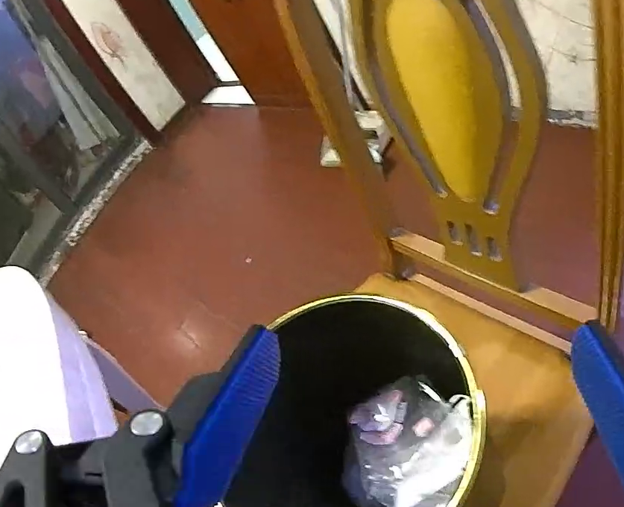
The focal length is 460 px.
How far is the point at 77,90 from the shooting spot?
8.455 feet

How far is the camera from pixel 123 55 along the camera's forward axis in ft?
8.24

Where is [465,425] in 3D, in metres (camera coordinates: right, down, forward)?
(0.133, 0.162, 0.384)

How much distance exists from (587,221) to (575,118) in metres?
0.38

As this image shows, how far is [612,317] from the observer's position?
38.9 cm

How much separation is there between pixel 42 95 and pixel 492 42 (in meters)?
3.02

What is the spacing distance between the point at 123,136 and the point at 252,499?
293.0 centimetres

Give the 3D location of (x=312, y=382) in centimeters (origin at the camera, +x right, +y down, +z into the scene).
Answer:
(-0.3, 13.2, 45.7)

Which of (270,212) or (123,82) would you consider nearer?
(270,212)

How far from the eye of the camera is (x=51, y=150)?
2.66 m

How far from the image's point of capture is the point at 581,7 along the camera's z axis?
870mm

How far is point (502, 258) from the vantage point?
19.62 inches

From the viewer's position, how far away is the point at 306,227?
1550 millimetres

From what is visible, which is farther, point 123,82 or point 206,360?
point 123,82

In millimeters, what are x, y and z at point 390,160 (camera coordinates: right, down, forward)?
(267, -321, 1541)

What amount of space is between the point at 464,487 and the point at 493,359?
33.4 cm

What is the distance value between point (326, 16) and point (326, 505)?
151.2 centimetres

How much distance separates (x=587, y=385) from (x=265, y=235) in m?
1.56

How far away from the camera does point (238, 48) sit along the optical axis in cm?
199.1

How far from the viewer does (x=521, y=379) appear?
0.52 metres

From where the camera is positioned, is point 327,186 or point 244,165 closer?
point 327,186

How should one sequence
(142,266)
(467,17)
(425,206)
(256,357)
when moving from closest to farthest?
(256,357)
(467,17)
(425,206)
(142,266)

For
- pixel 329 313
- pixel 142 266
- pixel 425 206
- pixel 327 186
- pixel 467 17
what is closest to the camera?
pixel 467 17
